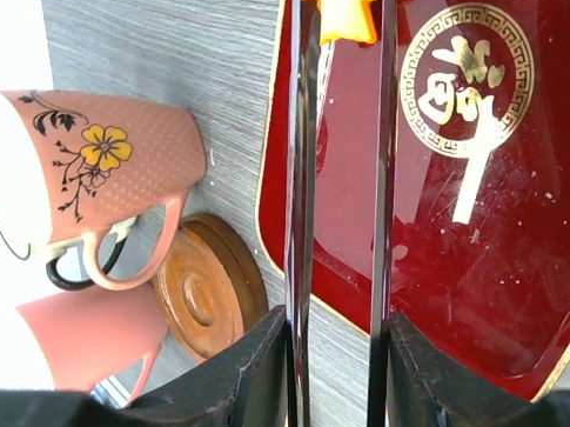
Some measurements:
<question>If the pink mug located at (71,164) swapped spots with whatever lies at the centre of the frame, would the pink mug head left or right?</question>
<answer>right</answer>
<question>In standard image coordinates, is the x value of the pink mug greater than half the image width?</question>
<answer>no</answer>
